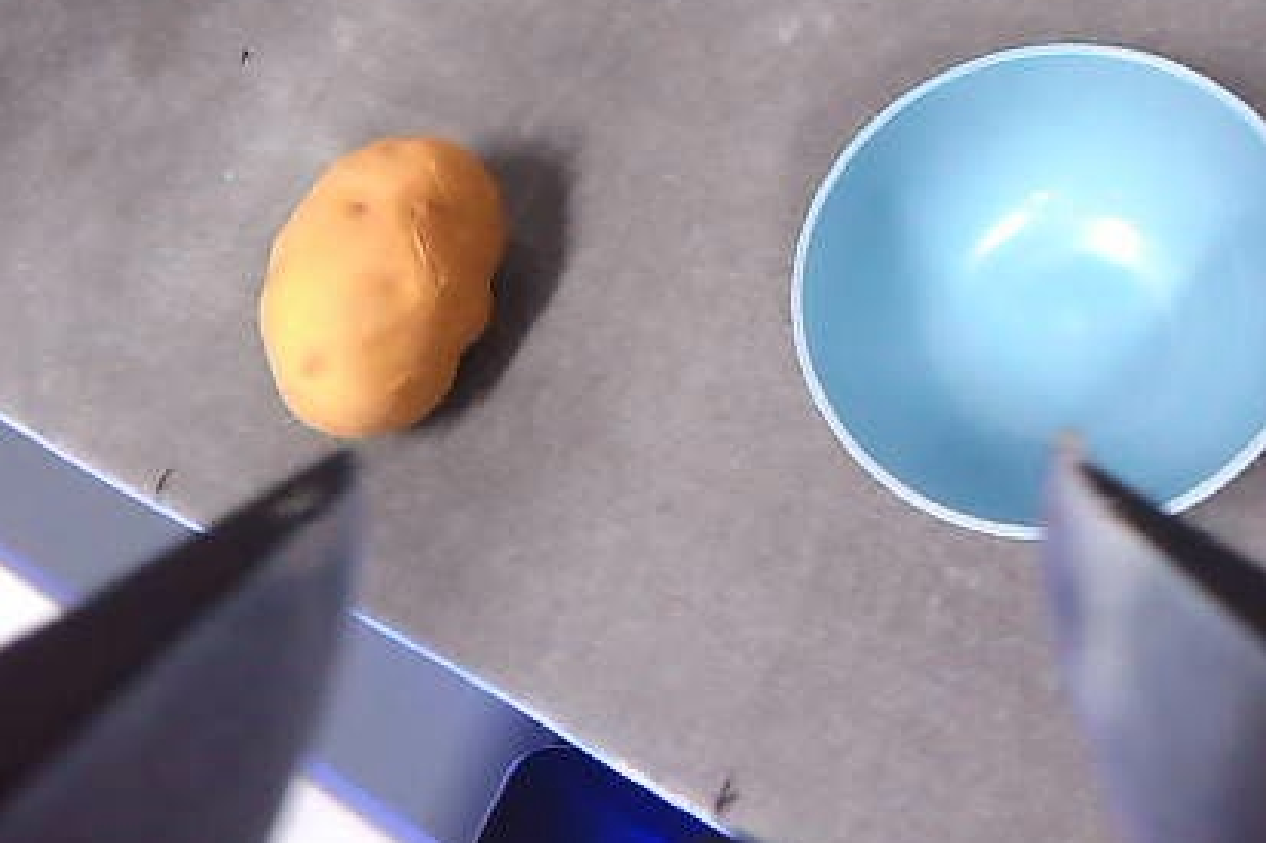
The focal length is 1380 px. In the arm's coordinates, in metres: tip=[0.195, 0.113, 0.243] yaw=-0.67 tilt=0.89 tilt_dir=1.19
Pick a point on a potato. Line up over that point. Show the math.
Potato: at (384, 283)
Spot straight below the gripper: (1021, 746)
Gap right in the image ≈ -0.158 m
Gap up in the image ≈ 0.121 m
Image right, in the arm's axes = (cos(yaw), sin(yaw)) = (cos(-0.67), sin(-0.67)) = (0.784, -0.621)
Image up, in the arm's axes = (-sin(yaw), cos(yaw)) = (0.621, 0.784)
Move = gap right × image right + gap up × image up = -0.158 × (0.784, -0.621) + 0.121 × (0.621, 0.784) = (-0.049, 0.193) m
Goal = tip + move = (0.195, 0.113) + (-0.049, 0.193) = (0.146, 0.306) m
Length of the move = √((-0.049)² + 0.193²) = 0.199 m
Lined up before the move (within 0.02 m)? 0.199 ≥ 0.02, so no
